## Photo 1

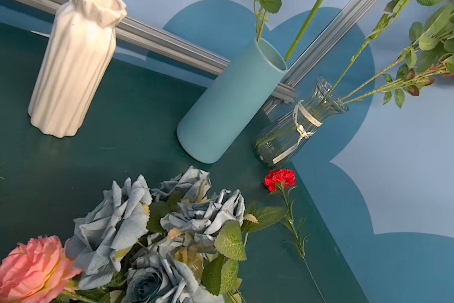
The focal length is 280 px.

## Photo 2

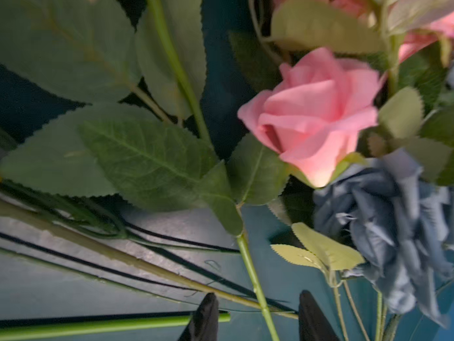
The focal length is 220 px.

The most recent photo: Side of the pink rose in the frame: right.
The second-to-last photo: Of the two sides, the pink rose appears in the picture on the left.
